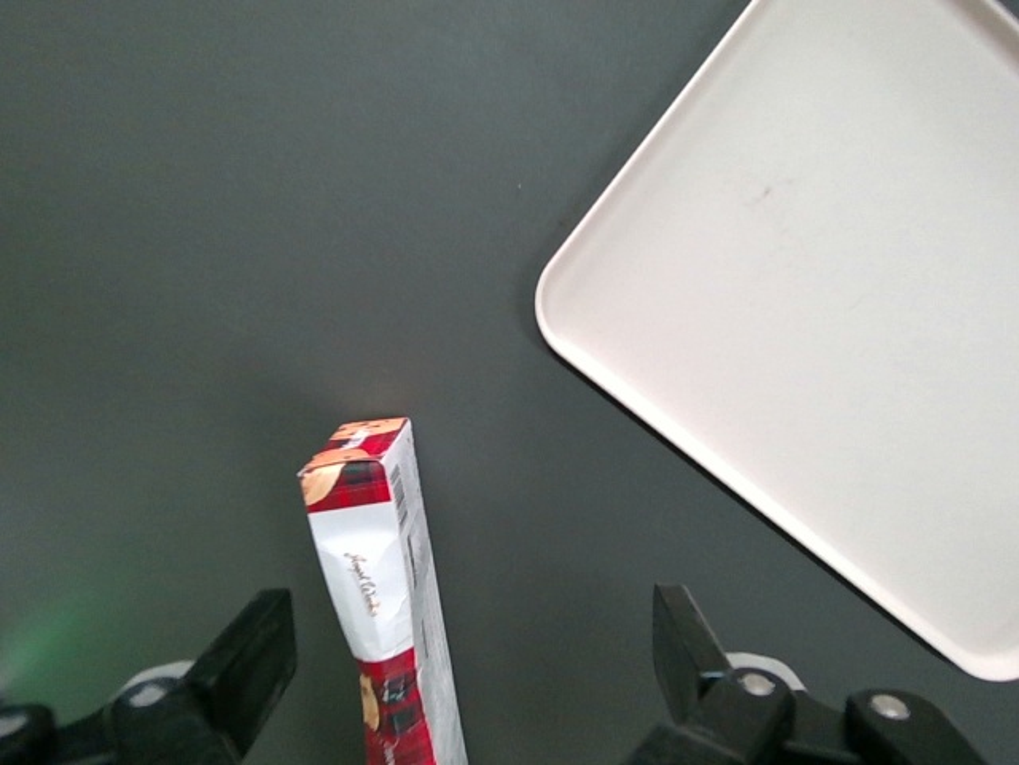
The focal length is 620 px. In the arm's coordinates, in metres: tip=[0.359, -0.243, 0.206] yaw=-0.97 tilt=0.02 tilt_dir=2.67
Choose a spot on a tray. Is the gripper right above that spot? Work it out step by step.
Tray: at (787, 286)
Spot straight below the gripper: (496, 424)
Error right in the image ≈ 0.159 m
Error up in the image ≈ 0.076 m
Image right, in the arm's axes = (cos(yaw), sin(yaw)) = (cos(-0.97), sin(-0.97)) = (0.565, -0.825)
Image up, in the arm's axes = (-sin(yaw), cos(yaw)) = (0.825, 0.565)
Move = error right × image right + error up × image up = 0.159 × (0.565, -0.825) + 0.076 × (0.825, 0.565) = (0.153, -0.088) m
Goal = tip + move = (0.359, -0.243) + (0.153, -0.088) = (0.512, -0.331) m
Distance to move = √(0.153² + (-0.088)²) = 0.177 m
Lined up (within 0.02 m)? 0.177 ≥ 0.02, so no
